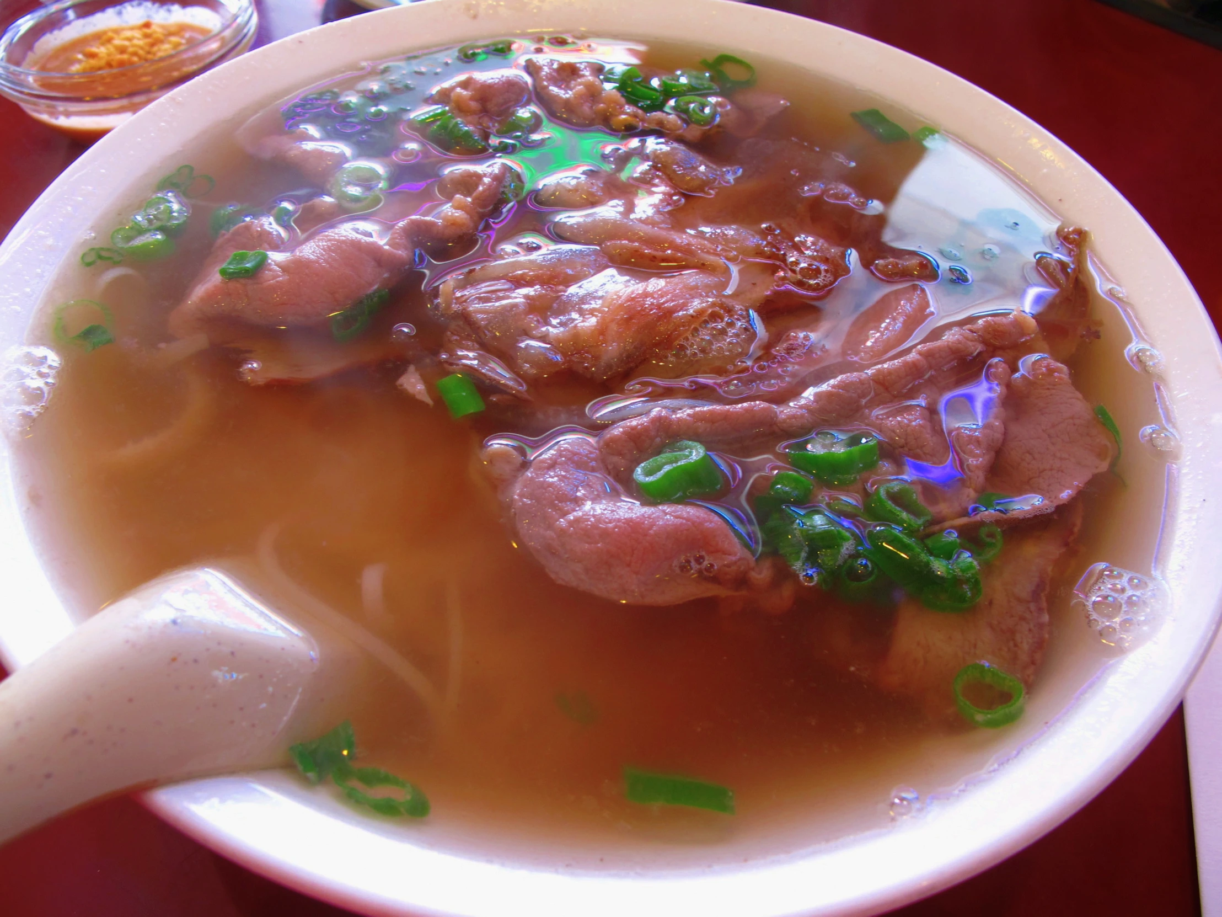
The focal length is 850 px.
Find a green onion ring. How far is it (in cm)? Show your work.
Location: (996, 682)
Edges: (958, 674), (1018, 716)
Span in the image = √((1018 - 958)² + (716 - 674)²) = 73 px
Physical span ≈ 1.1 cm
Depth = focal length · physical span / span in the image = 850 · 1.1 / 73 = 12.8 cm
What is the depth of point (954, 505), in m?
0.142
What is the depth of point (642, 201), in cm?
18.8
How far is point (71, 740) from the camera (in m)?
0.097
